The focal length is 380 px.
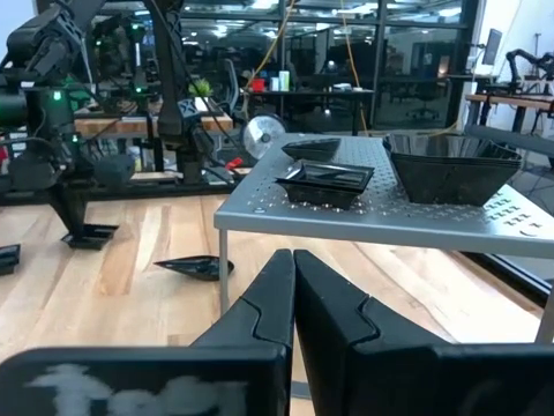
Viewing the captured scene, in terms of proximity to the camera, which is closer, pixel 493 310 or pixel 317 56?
pixel 493 310

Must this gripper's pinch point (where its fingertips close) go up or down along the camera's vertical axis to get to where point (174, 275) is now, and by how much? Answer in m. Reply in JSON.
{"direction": "down", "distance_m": 0.066}

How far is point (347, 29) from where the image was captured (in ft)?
10.72

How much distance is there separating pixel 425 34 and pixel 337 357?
3.96 metres

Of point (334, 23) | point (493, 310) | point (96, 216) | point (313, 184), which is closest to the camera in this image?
point (313, 184)

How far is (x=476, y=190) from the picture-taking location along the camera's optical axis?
0.26 metres

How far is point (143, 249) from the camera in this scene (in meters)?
0.53

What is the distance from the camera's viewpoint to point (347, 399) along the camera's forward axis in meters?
0.07

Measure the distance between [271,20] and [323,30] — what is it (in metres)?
0.47

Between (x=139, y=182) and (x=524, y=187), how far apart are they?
3168 mm

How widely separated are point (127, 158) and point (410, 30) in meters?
3.57

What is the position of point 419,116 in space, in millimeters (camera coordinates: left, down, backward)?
(-1410, -909, -3742)

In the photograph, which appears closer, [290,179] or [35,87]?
[290,179]

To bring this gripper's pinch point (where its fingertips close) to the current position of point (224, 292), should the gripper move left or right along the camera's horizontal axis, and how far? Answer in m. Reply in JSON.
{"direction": "left", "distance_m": 0.047}

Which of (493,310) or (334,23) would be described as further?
(334,23)

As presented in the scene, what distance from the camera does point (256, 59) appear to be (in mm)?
3174

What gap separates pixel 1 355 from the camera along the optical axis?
32.7 cm

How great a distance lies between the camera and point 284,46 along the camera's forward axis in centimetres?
323.2

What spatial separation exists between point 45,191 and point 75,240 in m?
0.08

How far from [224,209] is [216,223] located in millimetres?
11

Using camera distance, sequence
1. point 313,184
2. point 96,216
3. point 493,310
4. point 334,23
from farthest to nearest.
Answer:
point 334,23, point 96,216, point 493,310, point 313,184

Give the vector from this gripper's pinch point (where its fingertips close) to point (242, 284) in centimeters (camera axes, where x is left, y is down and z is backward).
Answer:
(4.8, 7.4, -34.1)

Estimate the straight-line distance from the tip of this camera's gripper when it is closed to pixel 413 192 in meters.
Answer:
0.19

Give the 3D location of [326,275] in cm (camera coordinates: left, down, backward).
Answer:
(-1.1, 1.6, -8.8)

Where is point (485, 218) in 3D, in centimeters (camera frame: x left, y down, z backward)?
(-13.9, 0.7, -25.3)

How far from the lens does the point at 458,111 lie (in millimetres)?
3688

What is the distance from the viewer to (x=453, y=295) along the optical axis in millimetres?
439
